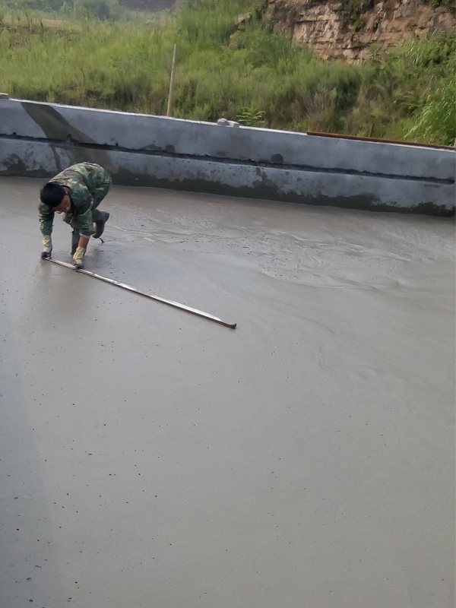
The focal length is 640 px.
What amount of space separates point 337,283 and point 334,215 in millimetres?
2209

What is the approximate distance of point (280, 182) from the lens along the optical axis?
293 inches

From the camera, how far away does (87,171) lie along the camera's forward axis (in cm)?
521

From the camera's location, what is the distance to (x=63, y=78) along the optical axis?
40.0 feet

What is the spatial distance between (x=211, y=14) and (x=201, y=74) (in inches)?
203

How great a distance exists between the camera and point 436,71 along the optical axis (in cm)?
1119

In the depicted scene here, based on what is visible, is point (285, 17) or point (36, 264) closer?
point (36, 264)

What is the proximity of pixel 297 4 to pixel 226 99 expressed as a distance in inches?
218

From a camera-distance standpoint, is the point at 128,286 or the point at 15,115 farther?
the point at 15,115

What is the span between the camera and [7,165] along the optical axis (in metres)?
7.23

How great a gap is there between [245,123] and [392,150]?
3.70 m

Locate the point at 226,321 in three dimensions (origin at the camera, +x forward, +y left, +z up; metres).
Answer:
(4.31, 0.01, -0.12)

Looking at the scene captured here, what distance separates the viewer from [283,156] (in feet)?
24.3

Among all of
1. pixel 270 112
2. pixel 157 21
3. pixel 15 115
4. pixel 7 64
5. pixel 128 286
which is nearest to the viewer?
pixel 128 286

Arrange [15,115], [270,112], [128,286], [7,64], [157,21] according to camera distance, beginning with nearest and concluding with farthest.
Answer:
[128,286], [15,115], [270,112], [7,64], [157,21]

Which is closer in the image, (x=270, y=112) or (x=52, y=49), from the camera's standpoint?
(x=270, y=112)

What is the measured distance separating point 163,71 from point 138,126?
547 centimetres

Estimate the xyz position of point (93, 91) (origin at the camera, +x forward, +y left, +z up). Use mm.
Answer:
(11852, 2467, 3907)

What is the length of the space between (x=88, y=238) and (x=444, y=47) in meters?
9.13

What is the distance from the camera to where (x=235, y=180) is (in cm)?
745

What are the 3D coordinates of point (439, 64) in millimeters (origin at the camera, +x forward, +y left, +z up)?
(11305, -3713, 4193)

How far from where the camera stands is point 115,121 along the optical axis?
285 inches

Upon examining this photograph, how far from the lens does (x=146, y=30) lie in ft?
51.4
